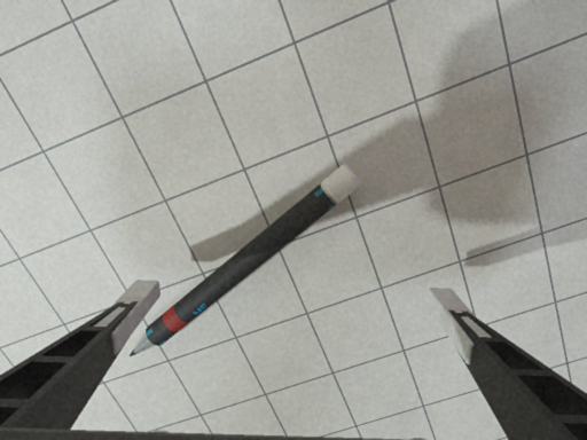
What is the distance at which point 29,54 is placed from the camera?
4.96 inches

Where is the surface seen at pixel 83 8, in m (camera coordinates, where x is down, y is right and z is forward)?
(-0.072, -0.072, 0.122)

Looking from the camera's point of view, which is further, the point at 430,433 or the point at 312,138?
the point at 430,433

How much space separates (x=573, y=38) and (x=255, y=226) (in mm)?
132

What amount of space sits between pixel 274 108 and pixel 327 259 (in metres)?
0.064

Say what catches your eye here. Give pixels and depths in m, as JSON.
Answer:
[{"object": "pen", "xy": [250, 257], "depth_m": 0.138}]

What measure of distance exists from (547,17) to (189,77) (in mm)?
125

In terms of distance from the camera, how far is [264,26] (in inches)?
4.85

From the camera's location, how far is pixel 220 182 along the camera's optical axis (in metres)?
0.140

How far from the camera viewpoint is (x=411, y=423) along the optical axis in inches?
6.93

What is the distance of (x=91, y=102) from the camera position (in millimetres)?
131

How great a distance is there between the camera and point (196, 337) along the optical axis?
16.1 cm

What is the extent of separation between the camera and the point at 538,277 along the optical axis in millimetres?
152

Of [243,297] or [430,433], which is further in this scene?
[430,433]

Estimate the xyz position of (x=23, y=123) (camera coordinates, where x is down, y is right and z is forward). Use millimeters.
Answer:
(-36, -100, 133)

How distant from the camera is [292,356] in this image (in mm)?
164

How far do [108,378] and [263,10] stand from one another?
0.171 meters

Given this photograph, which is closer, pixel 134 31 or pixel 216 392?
pixel 134 31
